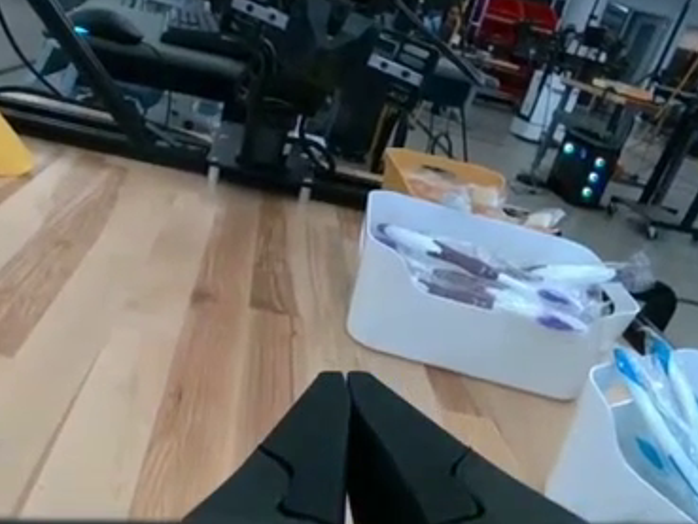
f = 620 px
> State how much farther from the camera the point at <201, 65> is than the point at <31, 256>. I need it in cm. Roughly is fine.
58 cm.
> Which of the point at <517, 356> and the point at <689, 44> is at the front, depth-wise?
The point at <517, 356>.
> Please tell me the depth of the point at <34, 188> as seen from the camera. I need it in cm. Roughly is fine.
55 cm.
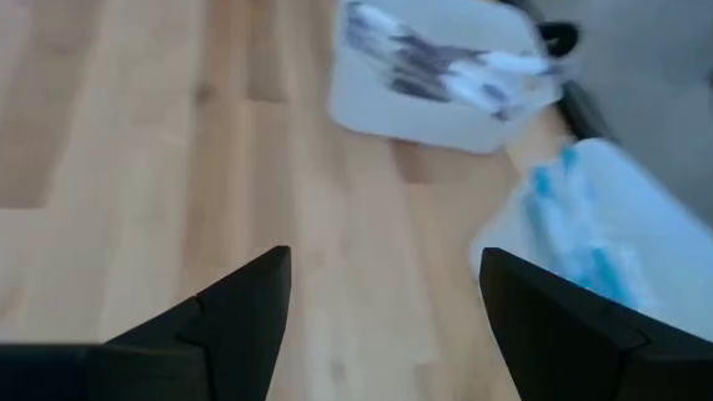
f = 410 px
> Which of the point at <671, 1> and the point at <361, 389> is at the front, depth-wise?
The point at <361, 389>.
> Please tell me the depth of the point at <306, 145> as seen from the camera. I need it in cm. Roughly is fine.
35 cm.
